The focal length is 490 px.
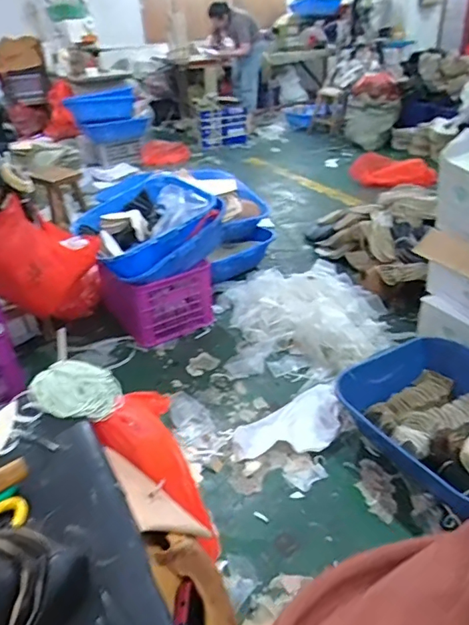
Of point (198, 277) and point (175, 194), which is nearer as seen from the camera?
point (175, 194)

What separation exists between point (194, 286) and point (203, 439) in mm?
790

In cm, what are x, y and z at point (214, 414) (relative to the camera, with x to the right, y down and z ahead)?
(-6.9, 35.7, 171.4)

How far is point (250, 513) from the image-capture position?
134.2cm

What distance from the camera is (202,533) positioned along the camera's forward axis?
70.3 cm

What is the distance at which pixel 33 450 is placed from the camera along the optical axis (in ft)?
1.91

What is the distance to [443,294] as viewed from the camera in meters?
1.78

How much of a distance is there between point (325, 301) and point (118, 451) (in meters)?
1.41

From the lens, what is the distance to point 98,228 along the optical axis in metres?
2.25

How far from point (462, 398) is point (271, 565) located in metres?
0.91

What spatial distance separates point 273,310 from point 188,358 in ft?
1.37

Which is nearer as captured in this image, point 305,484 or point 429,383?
point 305,484

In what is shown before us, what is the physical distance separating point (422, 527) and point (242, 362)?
2.935ft

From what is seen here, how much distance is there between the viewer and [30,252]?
70.85 inches

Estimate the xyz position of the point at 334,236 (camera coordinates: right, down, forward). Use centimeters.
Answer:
(55.5, -42.1, 271.7)

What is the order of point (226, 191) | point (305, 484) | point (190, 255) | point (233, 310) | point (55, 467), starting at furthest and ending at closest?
1. point (226, 191)
2. point (233, 310)
3. point (190, 255)
4. point (305, 484)
5. point (55, 467)

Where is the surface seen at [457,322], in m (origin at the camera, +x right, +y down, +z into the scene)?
(0.795, 0.037, 1.743)

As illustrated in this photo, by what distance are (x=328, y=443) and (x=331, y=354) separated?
0.40m

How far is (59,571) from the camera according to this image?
40.2 centimetres

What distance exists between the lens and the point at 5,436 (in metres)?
0.61

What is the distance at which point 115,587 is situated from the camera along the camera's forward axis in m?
0.44

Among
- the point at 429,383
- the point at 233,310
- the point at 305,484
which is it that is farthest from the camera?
the point at 233,310
